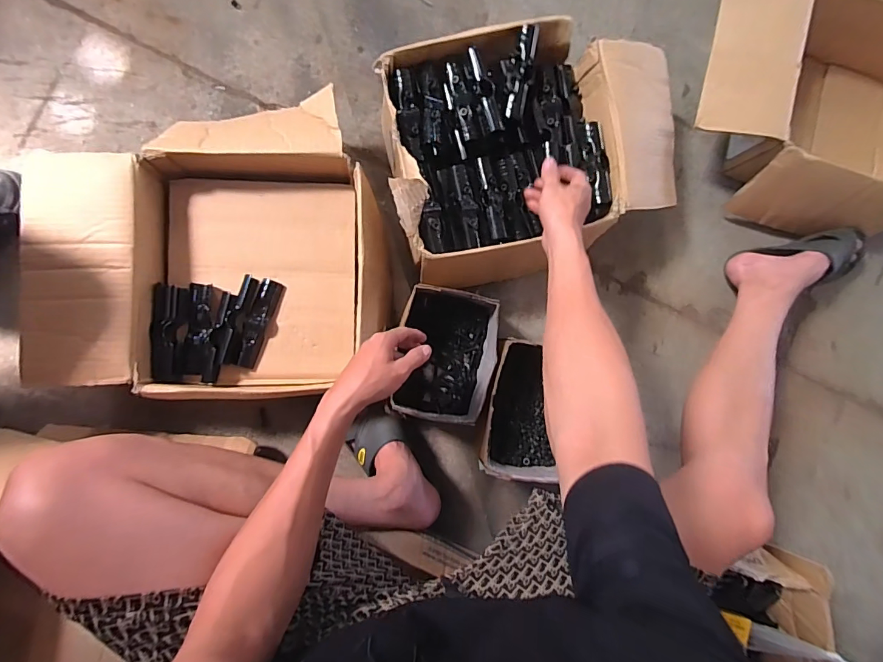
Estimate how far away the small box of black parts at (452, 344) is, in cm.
69.1
